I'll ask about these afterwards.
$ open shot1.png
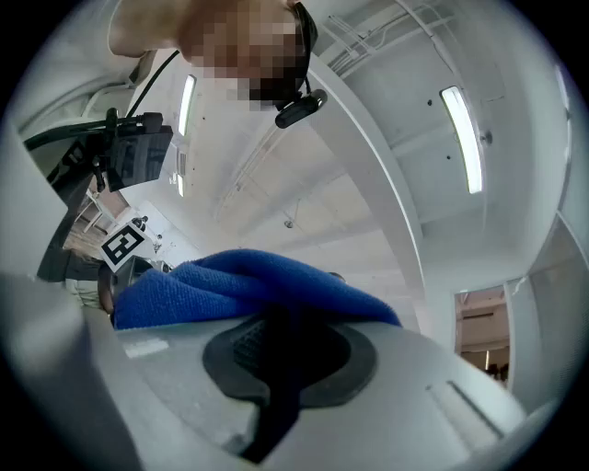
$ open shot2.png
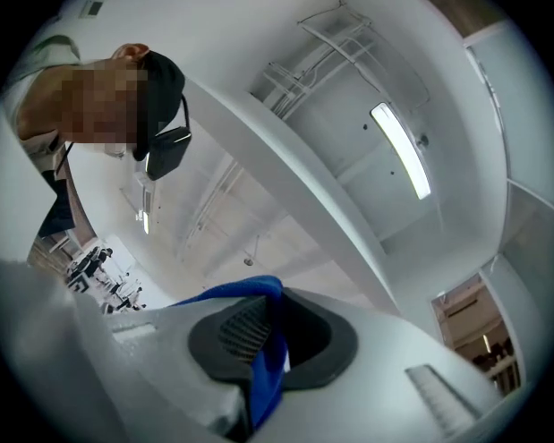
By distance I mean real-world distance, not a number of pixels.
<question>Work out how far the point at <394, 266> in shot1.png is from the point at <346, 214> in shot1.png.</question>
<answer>Taking depth into account, the point at <394, 266> in shot1.png and the point at <346, 214> in shot1.png are 192 cm apart.</answer>
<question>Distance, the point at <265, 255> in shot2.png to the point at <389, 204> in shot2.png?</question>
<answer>Straight-line distance, the point at <265, 255> in shot2.png to the point at <389, 204> in shot2.png: 286 cm.</answer>
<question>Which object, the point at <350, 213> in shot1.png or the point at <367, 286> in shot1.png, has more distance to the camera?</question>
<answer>Of the point at <350, 213> in shot1.png and the point at <367, 286> in shot1.png, the camera is farther from the point at <367, 286> in shot1.png.</answer>
